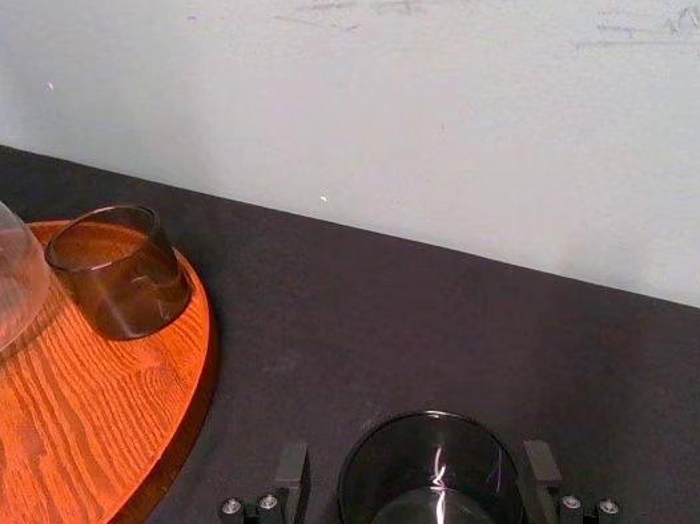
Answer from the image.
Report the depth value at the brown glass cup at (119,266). 293 mm
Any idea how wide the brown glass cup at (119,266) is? 62 mm
